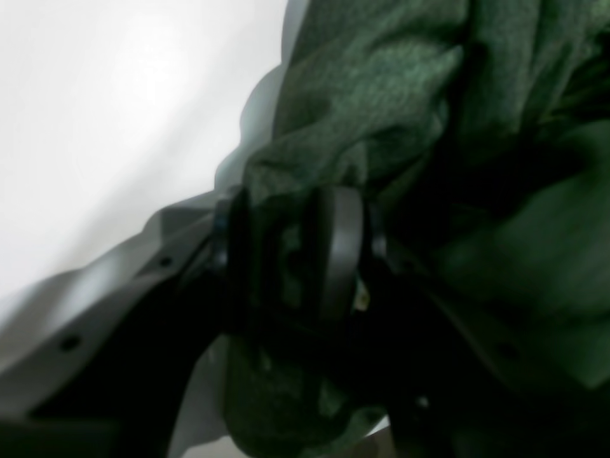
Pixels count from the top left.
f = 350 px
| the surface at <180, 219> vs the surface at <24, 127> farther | the surface at <180, 219> |
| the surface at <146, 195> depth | 9.0 cm |
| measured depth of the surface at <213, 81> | 9.2 cm |
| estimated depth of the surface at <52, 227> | 8.0 cm |
